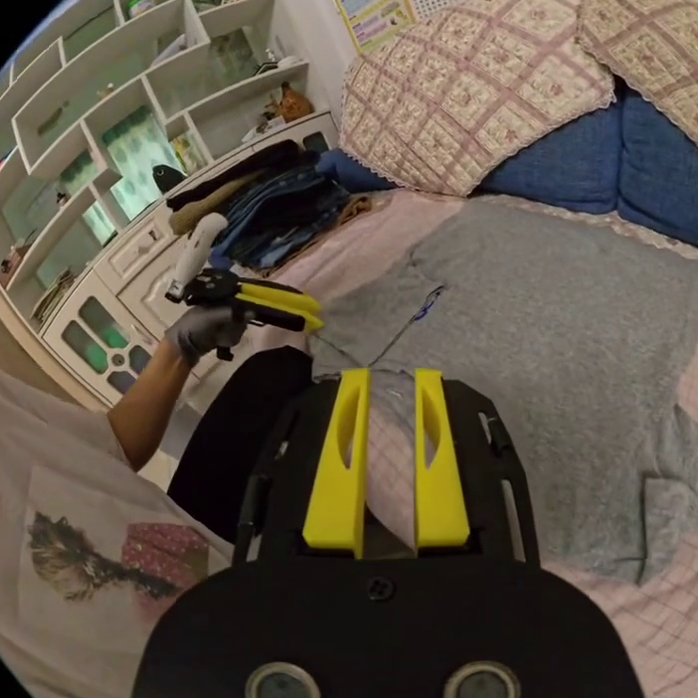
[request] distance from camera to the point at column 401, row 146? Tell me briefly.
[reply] 77.9cm or so.
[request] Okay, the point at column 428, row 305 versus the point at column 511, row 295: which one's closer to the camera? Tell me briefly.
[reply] Pretty sure it's the point at column 511, row 295.
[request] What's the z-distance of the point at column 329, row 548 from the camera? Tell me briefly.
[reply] About 5.6cm.
